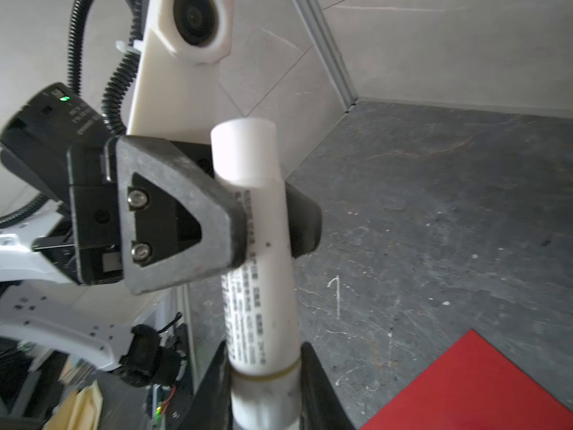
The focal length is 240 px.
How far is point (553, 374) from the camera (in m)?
0.222
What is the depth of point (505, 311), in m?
0.264
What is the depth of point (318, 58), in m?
0.688
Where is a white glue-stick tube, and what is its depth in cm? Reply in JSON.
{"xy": [259, 290], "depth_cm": 7.1}
